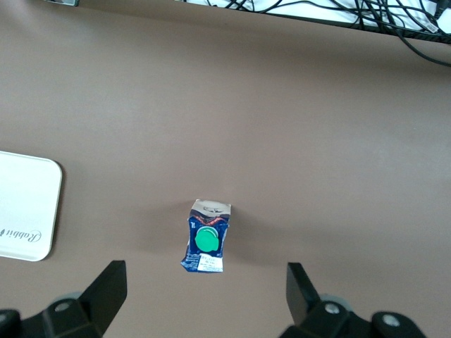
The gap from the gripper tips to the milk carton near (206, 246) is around 23.8cm.
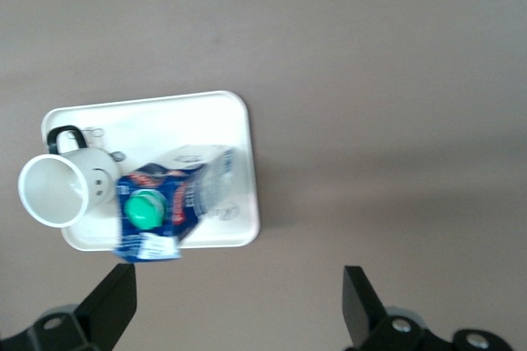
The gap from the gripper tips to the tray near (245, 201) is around 33.3cm.
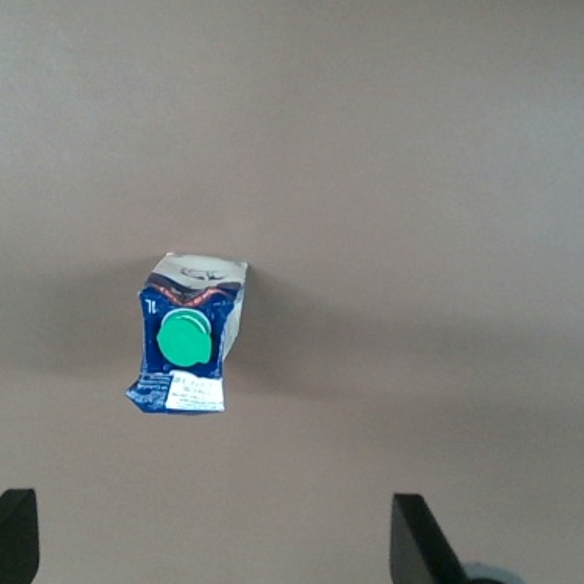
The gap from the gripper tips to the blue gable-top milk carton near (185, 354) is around 21.7cm.
